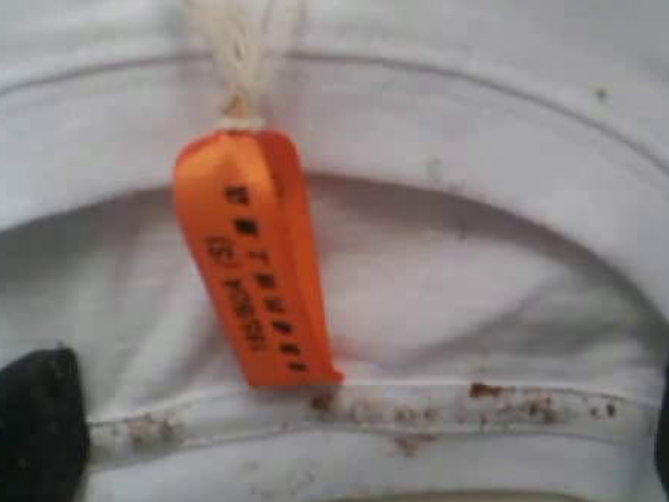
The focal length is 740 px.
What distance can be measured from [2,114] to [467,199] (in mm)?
70

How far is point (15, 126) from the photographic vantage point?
0.109 metres

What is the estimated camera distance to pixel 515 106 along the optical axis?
0.113m

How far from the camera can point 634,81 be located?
11.3 cm

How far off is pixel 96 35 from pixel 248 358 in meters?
0.052

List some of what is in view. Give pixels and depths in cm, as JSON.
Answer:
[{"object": "collar", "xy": [492, 410], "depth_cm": 13.8}, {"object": "orange neck tag", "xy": [257, 255], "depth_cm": 10.2}]

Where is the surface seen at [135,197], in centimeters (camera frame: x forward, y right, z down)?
(11.3, -3.0, -0.8)

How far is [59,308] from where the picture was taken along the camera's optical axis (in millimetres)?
121

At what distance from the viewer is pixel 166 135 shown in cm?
10.9

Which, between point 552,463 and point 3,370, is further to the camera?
point 552,463

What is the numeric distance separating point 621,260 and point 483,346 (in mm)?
28

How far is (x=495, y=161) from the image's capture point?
0.382 ft

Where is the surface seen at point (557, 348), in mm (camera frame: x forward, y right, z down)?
(134, 40, 17)

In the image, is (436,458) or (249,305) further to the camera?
(436,458)

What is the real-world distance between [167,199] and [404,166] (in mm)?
37

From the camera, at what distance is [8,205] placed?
11.0 cm

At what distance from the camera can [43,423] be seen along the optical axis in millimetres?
108
